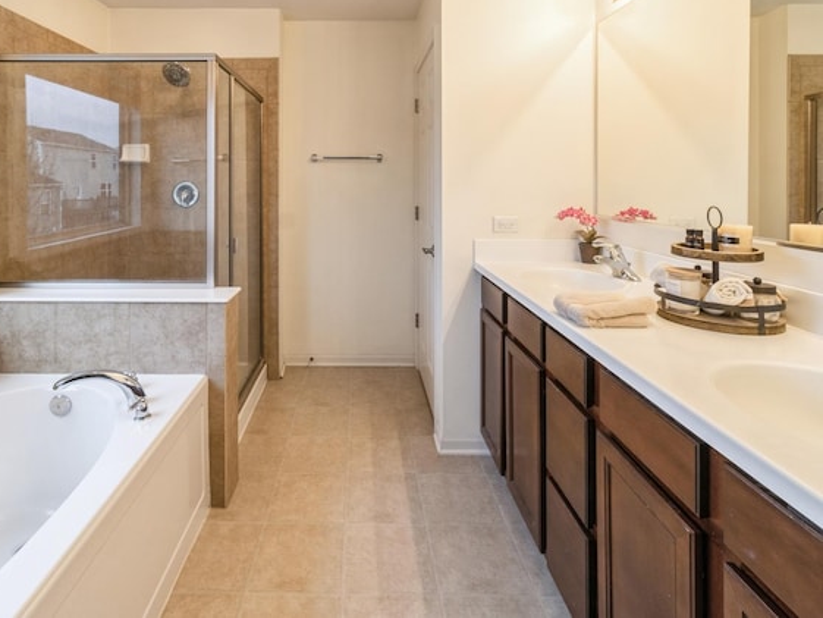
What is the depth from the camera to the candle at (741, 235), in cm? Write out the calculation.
Edges: (718, 233), (753, 233)
True size across the view ≈ 9.4 cm
Size in pixels = 753 - 718 = 35 px
Focal length ≈ 580 px
Depth = focal length · true size / size in pixels = 580 · 9.4 / 35 = 155.8 cm
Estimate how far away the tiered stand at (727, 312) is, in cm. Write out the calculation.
Edges: (654, 290), (785, 299)
True size across the view ≈ 32.7 cm
Size in pixels = √((785 - 654)² + (299 - 290)²) = 131 px
Depth = focal length · true size / size in pixels = 580 · 32.7 / 131 = 144.8 cm
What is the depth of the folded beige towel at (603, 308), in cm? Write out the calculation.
Edges: (554, 308), (655, 308)
True size across the view ≈ 25.0 cm
Size in pixels = 655 - 554 = 101 px
Depth = focal length · true size / size in pixels = 580 · 25.0 / 101 = 143.6 cm
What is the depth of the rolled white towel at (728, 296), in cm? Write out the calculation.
Edges: (703, 310), (751, 288)
True size across the view ≈ 13.0 cm
Size in pixels = √((751 - 703)² + (310 - 288)²) = 53 px
Depth = focal length · true size / size in pixels = 580 · 13.0 / 53 = 142.3 cm
